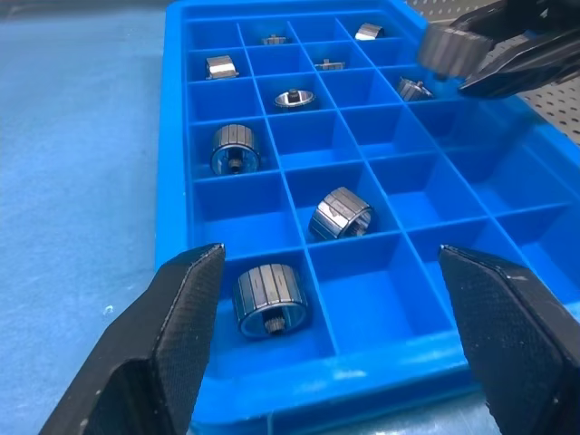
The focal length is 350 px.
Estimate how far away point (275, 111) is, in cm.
28.3
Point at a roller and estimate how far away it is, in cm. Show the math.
Pixel: (267, 298)
Endpoints: (261, 264), (277, 334)
Size in pixels = sqrt((277 - 261)^2 + (334 - 264)^2) = 72 px
Actual size: about 3.4 cm
Distance from the camera = focal length * actual size / size in pixels = 350 * 3.4 / 72 = 16.5 cm
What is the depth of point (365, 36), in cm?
35.5
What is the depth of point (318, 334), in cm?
16.6
